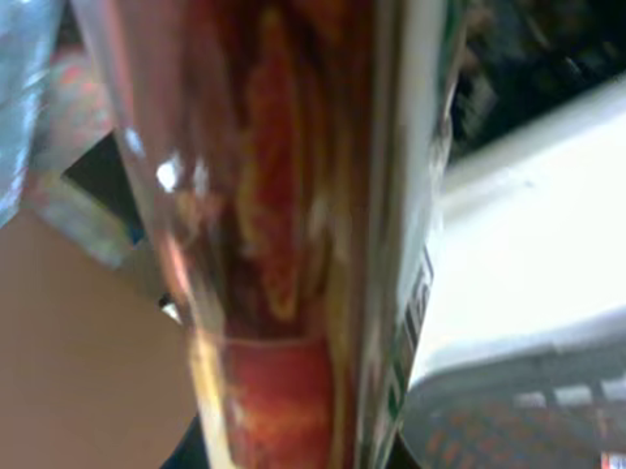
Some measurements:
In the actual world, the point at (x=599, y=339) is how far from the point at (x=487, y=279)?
About 12.1 cm

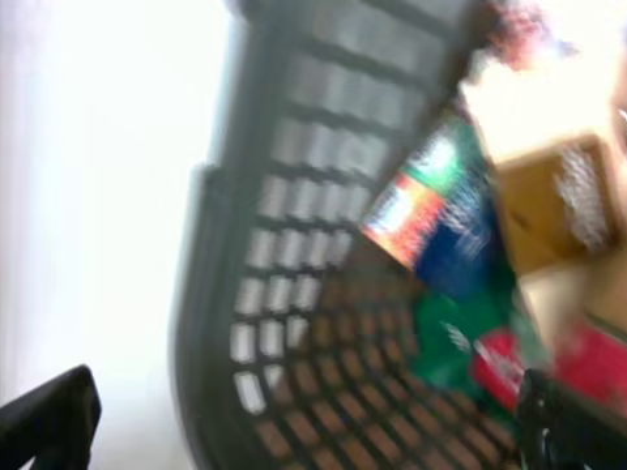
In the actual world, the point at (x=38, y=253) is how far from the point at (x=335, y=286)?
About 24.6 cm

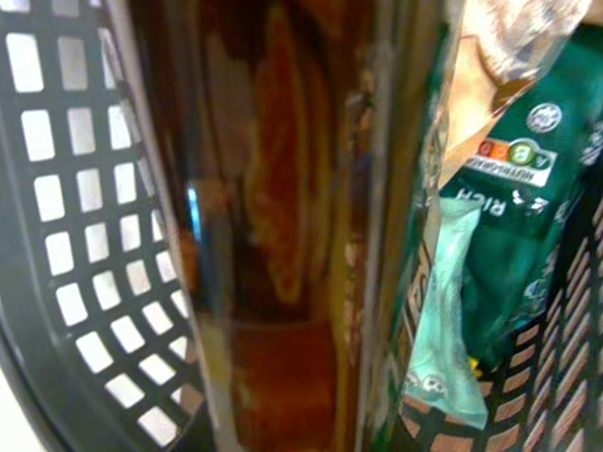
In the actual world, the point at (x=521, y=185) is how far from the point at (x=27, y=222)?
About 27.0 cm

